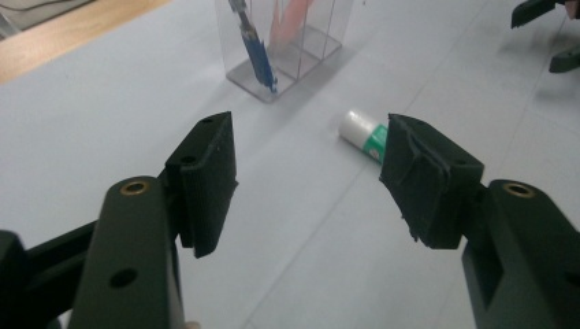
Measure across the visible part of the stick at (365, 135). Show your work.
Actual span ≈ 2.4 cm
Endpoints: (358, 147), (375, 121)
Apparent span = √((375 − 358)² + (147 − 121)²) = 31 px
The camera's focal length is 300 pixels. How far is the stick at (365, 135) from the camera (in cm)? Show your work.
Distance = focal length × actual span / apparent span = 300 × 2.4 / 31 = 23.2 cm
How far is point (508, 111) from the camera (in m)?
0.288
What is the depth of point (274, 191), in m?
0.223
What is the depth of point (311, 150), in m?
0.246
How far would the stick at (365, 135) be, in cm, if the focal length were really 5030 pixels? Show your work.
Distance = focal length × actual span / apparent span = 5030 × 2.4 / 31 = 389.4 cm
